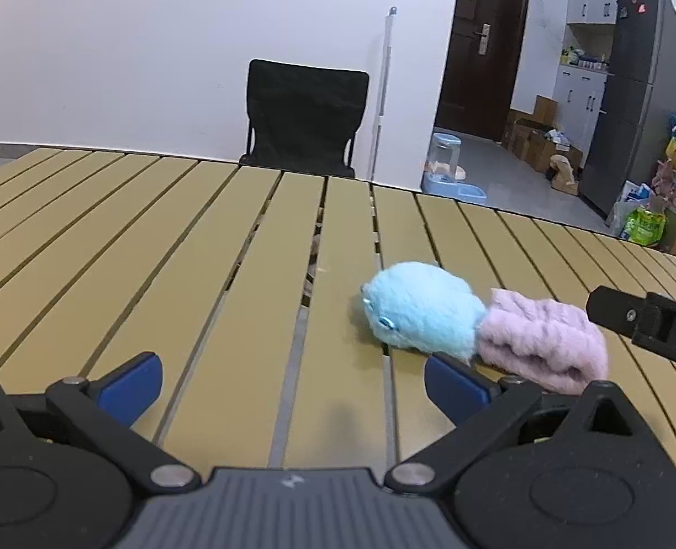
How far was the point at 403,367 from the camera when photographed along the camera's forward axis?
25.9 cm

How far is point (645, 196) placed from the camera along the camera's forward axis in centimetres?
200.2

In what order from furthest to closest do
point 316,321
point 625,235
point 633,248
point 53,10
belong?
point 625,235, point 53,10, point 633,248, point 316,321

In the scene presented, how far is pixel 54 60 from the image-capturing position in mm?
1455

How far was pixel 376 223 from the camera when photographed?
0.444 metres

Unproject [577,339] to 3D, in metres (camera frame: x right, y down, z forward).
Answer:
(0.158, 0.044, 0.236)

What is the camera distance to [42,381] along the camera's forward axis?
0.188m

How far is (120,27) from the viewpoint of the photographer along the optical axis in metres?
1.396

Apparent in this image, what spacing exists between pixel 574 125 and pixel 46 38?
13.028 ft

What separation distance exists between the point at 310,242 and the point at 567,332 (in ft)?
0.782

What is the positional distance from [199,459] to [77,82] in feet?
6.699

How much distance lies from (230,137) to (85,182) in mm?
1342

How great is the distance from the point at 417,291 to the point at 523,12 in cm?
420.2

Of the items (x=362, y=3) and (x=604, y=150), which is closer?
(x=362, y=3)

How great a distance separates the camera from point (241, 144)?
168.9 cm

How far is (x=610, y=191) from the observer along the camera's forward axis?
7.498ft

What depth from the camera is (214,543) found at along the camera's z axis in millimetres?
44

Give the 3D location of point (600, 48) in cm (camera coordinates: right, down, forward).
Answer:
(244.3, -197.0, 275.2)

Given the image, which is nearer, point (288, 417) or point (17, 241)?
point (288, 417)

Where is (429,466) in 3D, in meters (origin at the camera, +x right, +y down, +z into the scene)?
(0.017, 0.034, 0.066)

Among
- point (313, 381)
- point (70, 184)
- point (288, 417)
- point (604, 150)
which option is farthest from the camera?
point (604, 150)

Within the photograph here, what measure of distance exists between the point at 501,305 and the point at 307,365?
0.141 m

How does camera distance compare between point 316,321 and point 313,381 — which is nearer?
point 313,381
